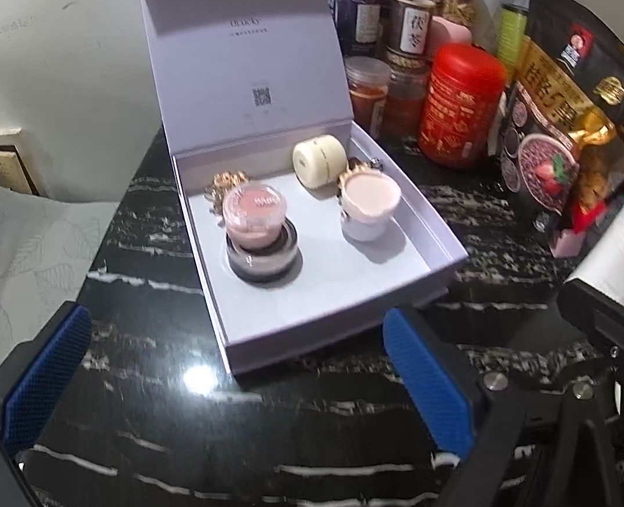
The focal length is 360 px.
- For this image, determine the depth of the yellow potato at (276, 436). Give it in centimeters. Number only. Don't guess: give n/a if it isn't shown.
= n/a
- Give a pixel on the open lilac gift box, and its distance along the optical axis in centimeters. Don't guess: give n/a if it isn't shown.
= (403, 291), 28.7 cm
- At which pixel can you see a cream jar, and how far away, in centimeters? Don't guess: give n/a if it isn't shown.
= (316, 161), 37.5 cm
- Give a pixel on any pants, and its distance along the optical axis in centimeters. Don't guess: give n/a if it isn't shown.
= n/a
- Find a pink-topped cup. Give the pixel, then the depth in centimeters. Don't guess: give n/a if it isn't shown.
= (369, 198), 33.6 cm
- Is the red canister in excess of 20 cm from the lens? Don't guess: give n/a if it isn't shown.
= Yes
